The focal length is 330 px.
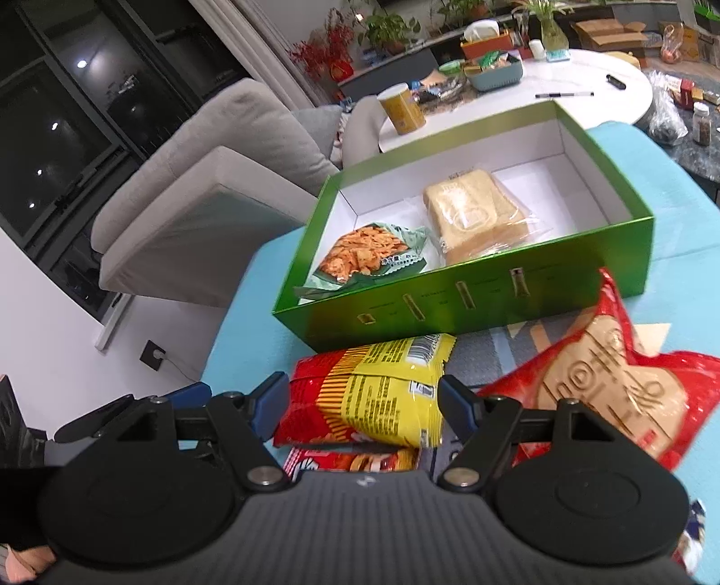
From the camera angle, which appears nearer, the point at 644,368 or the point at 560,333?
the point at 644,368

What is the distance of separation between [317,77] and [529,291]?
2396 millimetres

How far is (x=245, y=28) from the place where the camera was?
1.520 meters

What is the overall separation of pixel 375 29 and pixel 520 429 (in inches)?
91.74

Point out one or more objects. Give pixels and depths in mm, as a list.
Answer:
- large red bag (608,388): 114 mm
- green chip bag (360,257): 230 mm
- open green box (450,305): 215 mm

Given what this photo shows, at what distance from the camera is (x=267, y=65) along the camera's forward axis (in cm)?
171.6

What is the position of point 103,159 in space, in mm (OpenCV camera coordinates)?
(-1038, -556, 946)

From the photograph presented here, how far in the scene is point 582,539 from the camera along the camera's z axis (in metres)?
0.033

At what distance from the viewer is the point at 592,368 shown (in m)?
0.123

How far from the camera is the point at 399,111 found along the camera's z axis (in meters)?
0.720

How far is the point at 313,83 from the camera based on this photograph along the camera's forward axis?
6.573 ft

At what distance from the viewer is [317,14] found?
5.371 ft

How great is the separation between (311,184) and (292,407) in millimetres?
457

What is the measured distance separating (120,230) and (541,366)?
0.757 m

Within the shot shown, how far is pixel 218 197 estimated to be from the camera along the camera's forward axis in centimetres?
41.2

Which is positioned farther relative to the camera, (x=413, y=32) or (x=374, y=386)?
(x=413, y=32)

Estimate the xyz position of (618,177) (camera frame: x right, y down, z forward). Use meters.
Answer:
(0.170, -0.080, 0.163)
